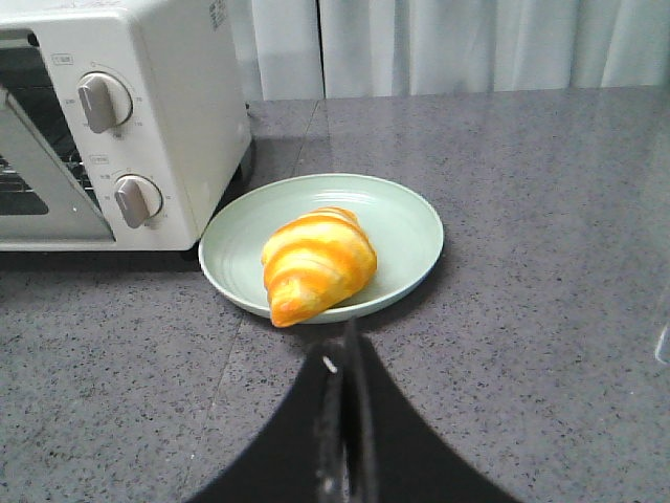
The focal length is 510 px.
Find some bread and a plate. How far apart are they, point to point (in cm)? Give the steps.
Bread: at (319, 259), depth ≈ 33.8 cm
Plate: at (401, 224), depth ≈ 44.9 cm
Difference in the image plane ≈ 7.3 cm
Depth difference = 44.9 − 33.8 = 11.1 cm
Distance = √(difference in the image plane² + depth difference²) = √(7.3² + 11.1²) = 13.3 cm
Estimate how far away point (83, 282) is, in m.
0.432
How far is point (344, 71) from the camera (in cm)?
72.6
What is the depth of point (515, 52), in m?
0.690
